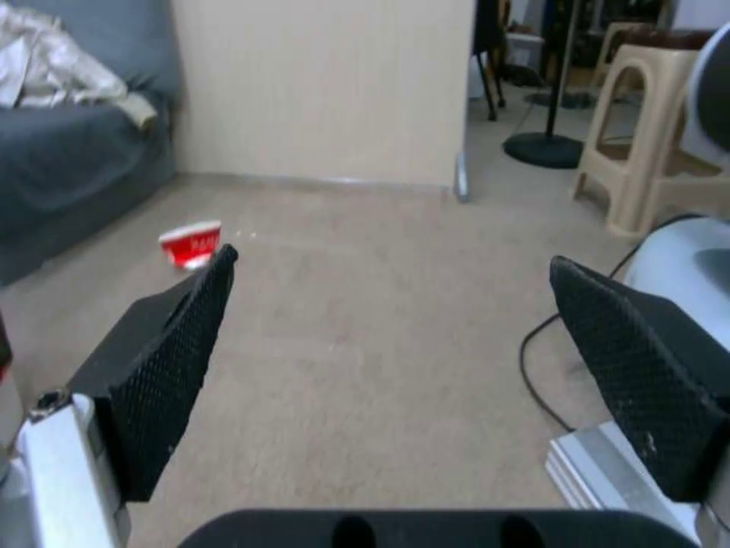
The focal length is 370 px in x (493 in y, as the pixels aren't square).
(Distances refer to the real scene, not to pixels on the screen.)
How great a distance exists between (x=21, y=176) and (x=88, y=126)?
0.758 feet

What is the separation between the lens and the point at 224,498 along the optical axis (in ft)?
1.72

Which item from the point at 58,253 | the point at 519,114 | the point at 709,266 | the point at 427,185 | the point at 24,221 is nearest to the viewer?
the point at 709,266

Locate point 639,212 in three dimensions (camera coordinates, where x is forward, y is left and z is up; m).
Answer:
(1.090, -0.810, 0.142)

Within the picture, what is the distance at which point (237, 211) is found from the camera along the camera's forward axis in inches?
50.33

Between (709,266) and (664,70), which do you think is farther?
(664,70)

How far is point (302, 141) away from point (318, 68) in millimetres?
216

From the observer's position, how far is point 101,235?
3.815ft

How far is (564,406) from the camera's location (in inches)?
25.86

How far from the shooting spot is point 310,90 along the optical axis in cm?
138.7

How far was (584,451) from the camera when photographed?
51.3 centimetres

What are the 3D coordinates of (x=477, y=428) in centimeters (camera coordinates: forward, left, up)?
(62.1, -18.7, -18.9)

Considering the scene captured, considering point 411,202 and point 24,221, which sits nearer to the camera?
point 24,221

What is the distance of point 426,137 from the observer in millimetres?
1387

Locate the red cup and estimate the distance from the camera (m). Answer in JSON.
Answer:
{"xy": [192, 243], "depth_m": 0.990}

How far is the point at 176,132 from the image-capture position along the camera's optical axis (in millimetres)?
1513

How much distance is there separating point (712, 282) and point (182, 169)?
1672 mm

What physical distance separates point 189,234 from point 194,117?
2.197 ft
